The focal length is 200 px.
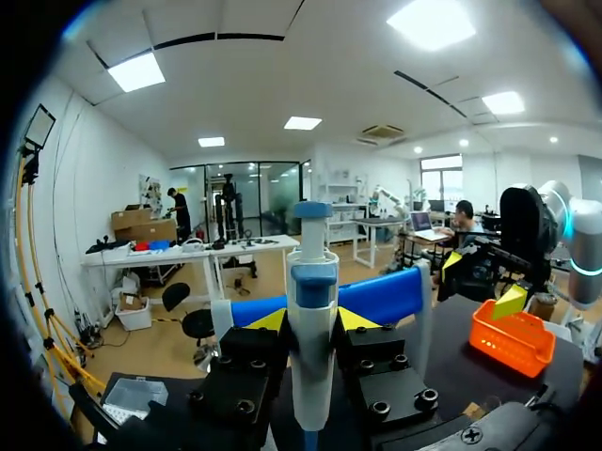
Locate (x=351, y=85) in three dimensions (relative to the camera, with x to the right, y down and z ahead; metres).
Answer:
(0.517, -1.917, 2.001)

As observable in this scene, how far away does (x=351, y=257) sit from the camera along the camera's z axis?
3732mm

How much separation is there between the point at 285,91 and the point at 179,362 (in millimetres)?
3215

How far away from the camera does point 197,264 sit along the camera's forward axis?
11.008 ft

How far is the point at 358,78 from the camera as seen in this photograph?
1.804 meters

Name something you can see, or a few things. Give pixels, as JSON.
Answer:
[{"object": "pipette", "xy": [310, 283]}]

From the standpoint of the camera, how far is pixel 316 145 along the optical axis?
4.620 metres

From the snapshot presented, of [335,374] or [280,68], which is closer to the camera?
[335,374]

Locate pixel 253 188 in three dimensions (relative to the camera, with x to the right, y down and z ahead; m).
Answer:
(-1.681, -1.370, 5.578)

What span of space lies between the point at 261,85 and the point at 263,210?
13.387ft

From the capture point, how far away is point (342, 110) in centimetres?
280.8

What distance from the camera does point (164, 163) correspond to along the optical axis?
4.035 m

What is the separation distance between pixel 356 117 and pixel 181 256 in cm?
341.9

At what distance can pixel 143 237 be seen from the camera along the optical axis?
212.5 centimetres

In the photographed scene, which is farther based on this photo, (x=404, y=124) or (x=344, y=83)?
(x=404, y=124)

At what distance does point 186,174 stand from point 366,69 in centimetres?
537.3

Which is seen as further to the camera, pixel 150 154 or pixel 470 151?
pixel 470 151

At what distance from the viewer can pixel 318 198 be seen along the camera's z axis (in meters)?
4.933
